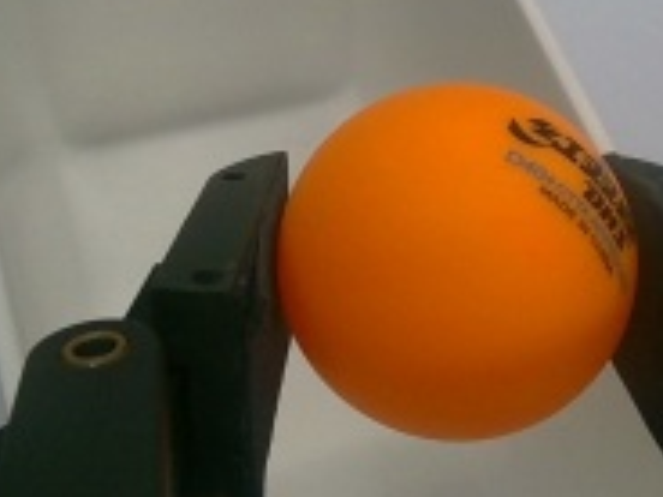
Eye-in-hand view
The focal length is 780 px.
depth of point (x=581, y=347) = 83 mm
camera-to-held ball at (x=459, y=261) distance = 79 mm
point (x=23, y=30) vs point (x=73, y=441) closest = point (x=73, y=441)
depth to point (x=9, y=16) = 169 mm
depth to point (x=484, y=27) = 149 mm
